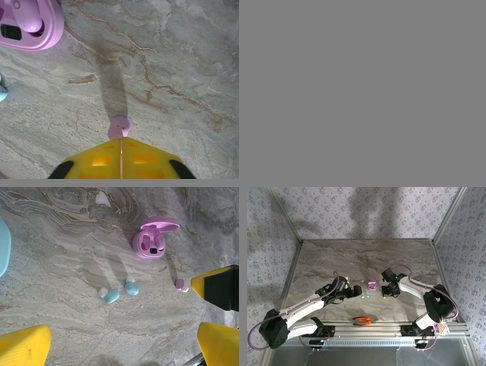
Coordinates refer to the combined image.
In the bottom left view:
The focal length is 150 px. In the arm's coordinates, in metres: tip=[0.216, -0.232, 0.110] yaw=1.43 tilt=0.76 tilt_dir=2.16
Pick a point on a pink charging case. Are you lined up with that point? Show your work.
Pink charging case: pixel (151, 243)
Where the gripper would land if lowered straight down: (75, 308)
Error right in the image ~ 0.106 m
Error up in the image ~ 0.089 m
Image right, in the arm's axes = (cos(yaw), sin(yaw)) = (cos(1.43), sin(1.43)) = (0.140, 0.990)
Image up, in the arm's axes = (-sin(yaw), cos(yaw)) = (-0.990, 0.140)
Move = error right * image right + error up * image up = 0.106 * (0.140, 0.990) + 0.089 * (-0.990, 0.140) = (-0.073, 0.117) m
New position = tip + move = (0.216, -0.232) + (-0.073, 0.117) = (0.143, -0.115) m
Distance to move = sqrt((-0.073)**2 + 0.117**2) = 0.138 m
Lined up (within 0.02 m)? 0.138 >= 0.02, so no
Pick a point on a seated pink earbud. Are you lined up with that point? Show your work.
Seated pink earbud: pixel (159, 243)
Where the gripper would land if lowered straight down: (75, 308)
Error right in the image ~ 0.118 m
Error up in the image ~ 0.091 m
Image right, in the arm's axes = (cos(yaw), sin(yaw)) = (cos(1.43), sin(1.43)) = (0.140, 0.990)
Image up, in the arm's axes = (-sin(yaw), cos(yaw)) = (-0.990, 0.140)
Move = error right * image right + error up * image up = 0.118 * (0.140, 0.990) + 0.091 * (-0.990, 0.140) = (-0.074, 0.130) m
New position = tip + move = (0.216, -0.232) + (-0.074, 0.130) = (0.142, -0.102) m
Distance to move = sqrt((-0.074)**2 + 0.130**2) = 0.150 m
Lined up (within 0.02 m)? 0.150 >= 0.02, so no
